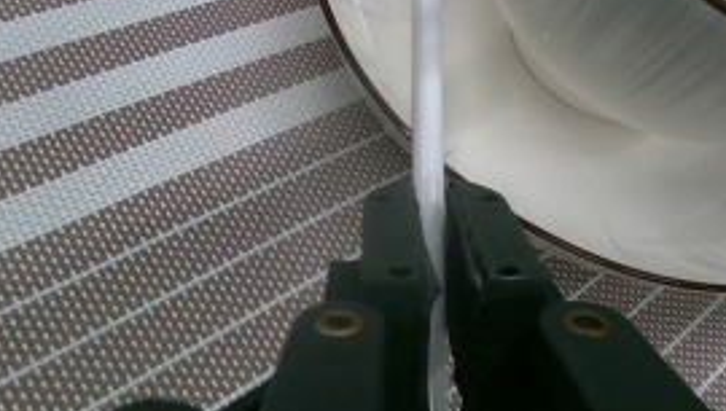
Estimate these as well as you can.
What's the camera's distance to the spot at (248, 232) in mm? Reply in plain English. Around 137 mm.
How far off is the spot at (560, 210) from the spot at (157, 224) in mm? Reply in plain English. Somewhere around 101 mm.
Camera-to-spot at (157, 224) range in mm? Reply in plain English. The spot at (157, 224) sits about 133 mm away.
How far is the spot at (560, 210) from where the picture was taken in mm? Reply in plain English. Close to 154 mm.
